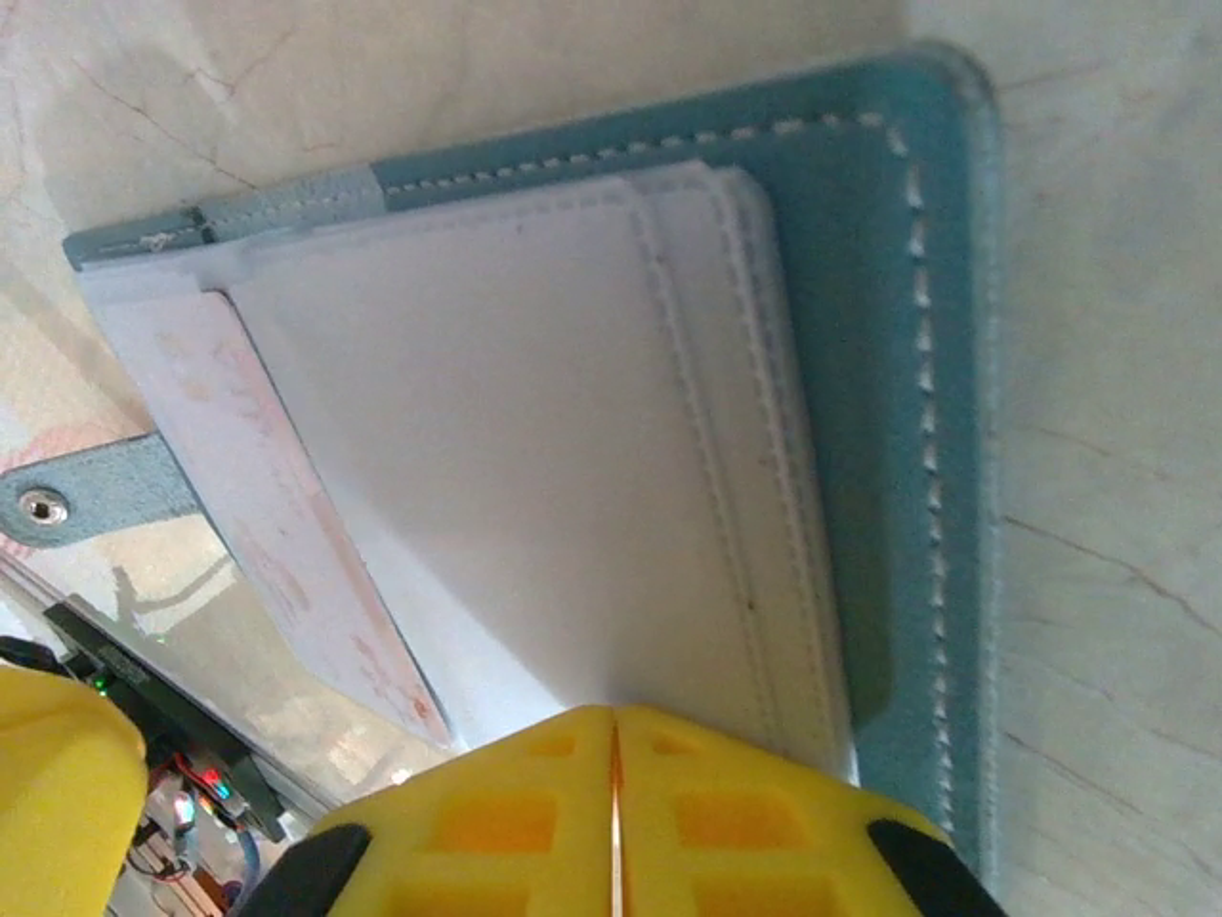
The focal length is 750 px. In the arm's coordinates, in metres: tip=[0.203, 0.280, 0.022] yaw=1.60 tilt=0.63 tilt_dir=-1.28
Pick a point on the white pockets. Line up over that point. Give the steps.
White pockets: pixel (571, 440)
Spot straight below the gripper: (667, 675)
Error right in the picture ≈ -0.006 m
Error up in the picture ≈ 0.041 m
Picture right, in the arm's axes = (cos(yaw), sin(yaw)) = (cos(1.60), sin(1.60)) = (-0.029, 1.000)
Picture up, in the arm's axes = (-sin(yaw), cos(yaw)) = (-1.000, -0.029)
Move = error right × picture right + error up × picture up = -0.006 × (-0.029, 1.000) + 0.041 × (-1.000, -0.029) = (-0.041, -0.007) m
New position = tip + move = (0.203, 0.280) + (-0.041, -0.007) = (0.162, 0.273) m
Distance to move = √((-0.041)² + (-0.007)²) = 0.042 m
Lined up before the move (within 0.02 m)? 0.042 ≥ 0.02, so no
